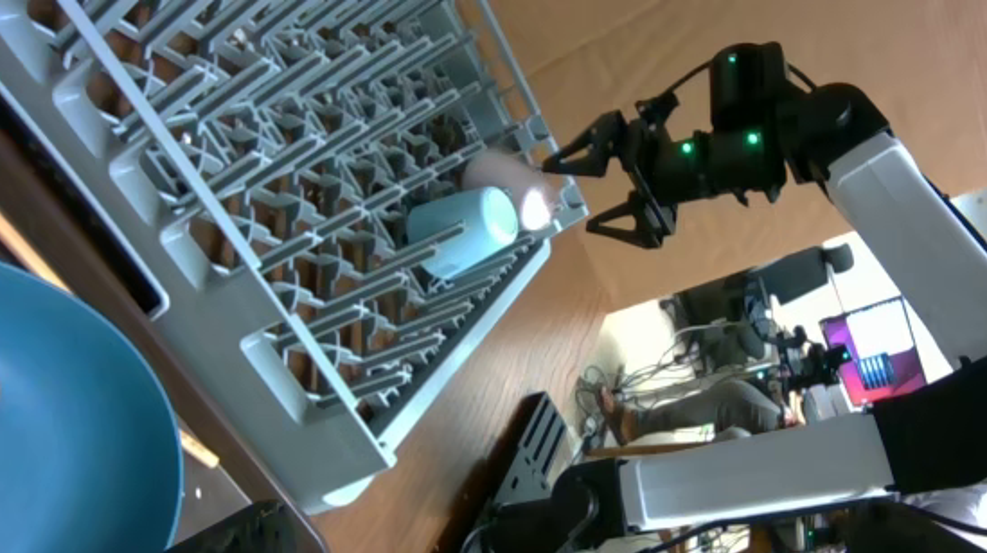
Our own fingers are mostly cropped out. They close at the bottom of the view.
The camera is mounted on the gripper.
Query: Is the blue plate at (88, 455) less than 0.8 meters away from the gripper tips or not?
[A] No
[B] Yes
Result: B
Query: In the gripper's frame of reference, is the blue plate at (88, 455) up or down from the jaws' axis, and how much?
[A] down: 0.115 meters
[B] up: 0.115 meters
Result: A
